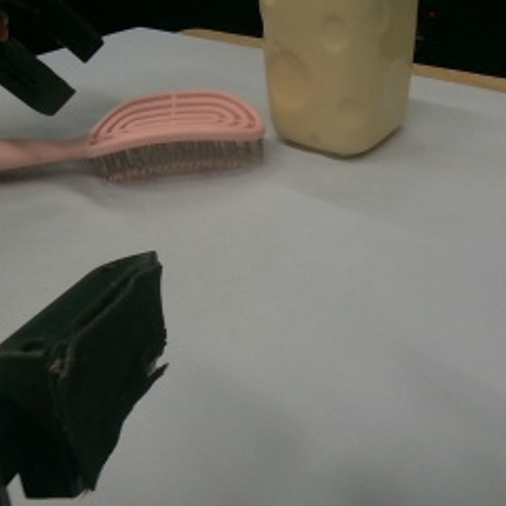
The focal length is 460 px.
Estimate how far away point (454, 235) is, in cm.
24.4
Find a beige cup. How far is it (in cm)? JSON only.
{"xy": [338, 43], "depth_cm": 26.2}
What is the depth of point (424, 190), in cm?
28.0
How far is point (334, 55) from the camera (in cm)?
26.7
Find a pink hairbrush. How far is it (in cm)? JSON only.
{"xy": [184, 131], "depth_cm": 27.9}
